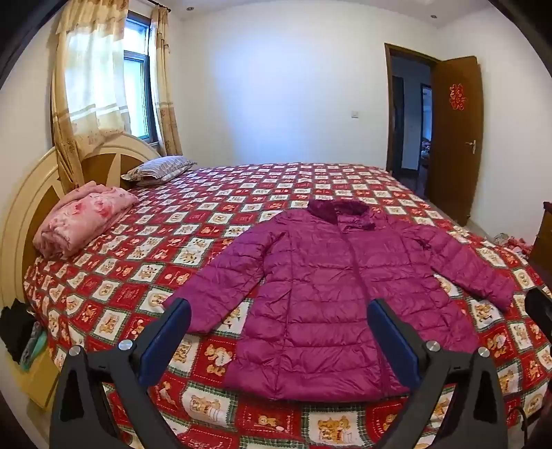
what depth is pixel <345, 181> at
Measure in m. Number only.
1.1
what depth is pixel <212, 121> at
Measure in m. Number only.
2.2
what depth is pixel <405, 119> at
Measure in m. Number only.
3.2
what depth is pixel <303, 122> at
Measure in m. Number only.
2.2
